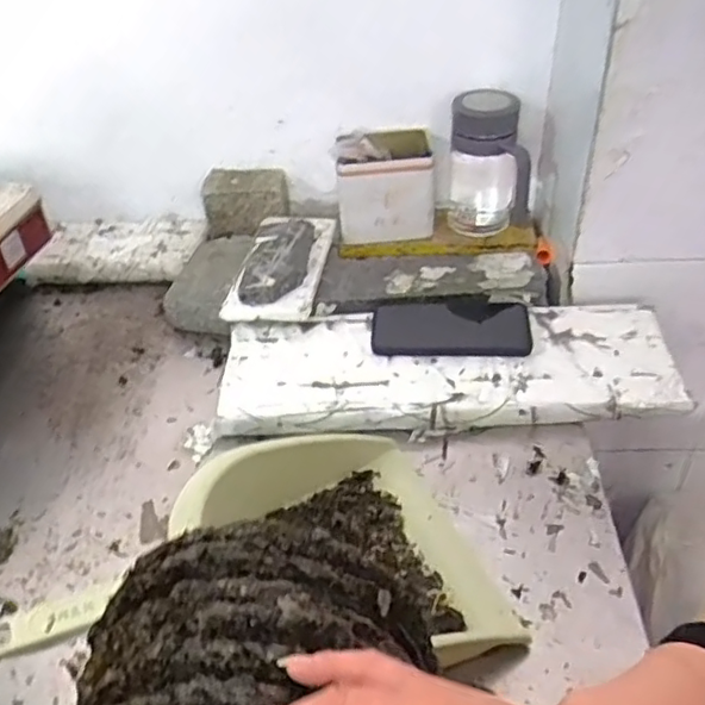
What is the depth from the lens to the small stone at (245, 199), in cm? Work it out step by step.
Edges: (202, 203), (289, 203)
True size across the view ≈ 11.4 cm
Size in the image = 289 − 202 = 87 px
Focal length ≈ 710 px
Depth = focal length × true size ÷ size in the image = 710 × 11.4 ÷ 87 = 93.0 cm
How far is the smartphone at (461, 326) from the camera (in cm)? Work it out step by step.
Edges: (372, 326), (530, 326)
True size across the view ≈ 16.8 cm
Size in the image = 530 − 372 = 158 px
Depth = focal length × true size ÷ size in the image = 710 × 16.8 ÷ 158 = 75.5 cm
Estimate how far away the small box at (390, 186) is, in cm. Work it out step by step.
Edges: (384, 130), (384, 243)
True size across the view ≈ 14.2 cm
Size in the image = 243 − 130 = 113 px
Depth = focal length × true size ÷ size in the image = 710 × 14.2 ÷ 113 = 89.2 cm
